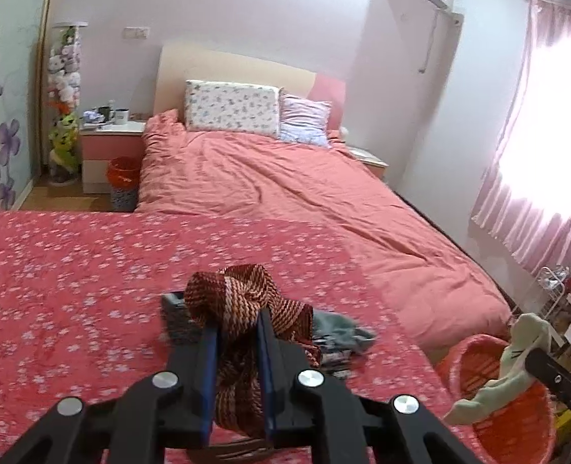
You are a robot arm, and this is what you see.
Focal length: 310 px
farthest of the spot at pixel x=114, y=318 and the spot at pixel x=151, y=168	The spot at pixel x=151, y=168.
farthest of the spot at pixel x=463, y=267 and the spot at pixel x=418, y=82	The spot at pixel x=418, y=82.
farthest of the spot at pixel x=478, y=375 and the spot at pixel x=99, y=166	The spot at pixel x=99, y=166.
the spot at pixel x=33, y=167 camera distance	1.57m.
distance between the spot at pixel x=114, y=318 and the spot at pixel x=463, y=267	1.33m.
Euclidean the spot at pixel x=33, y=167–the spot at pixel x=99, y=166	0.55m.
